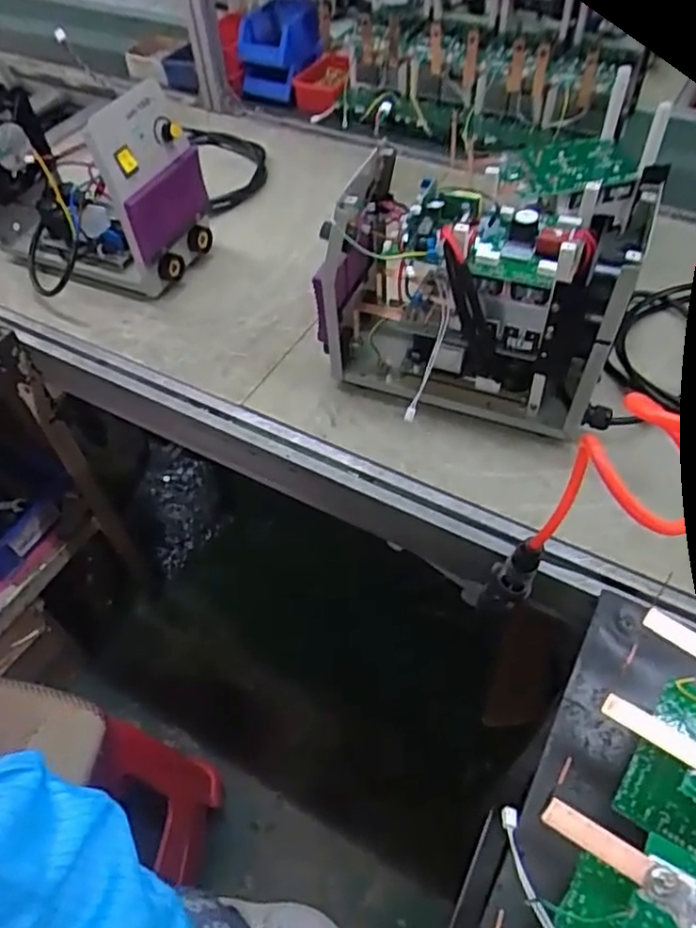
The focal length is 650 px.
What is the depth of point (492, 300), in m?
0.638
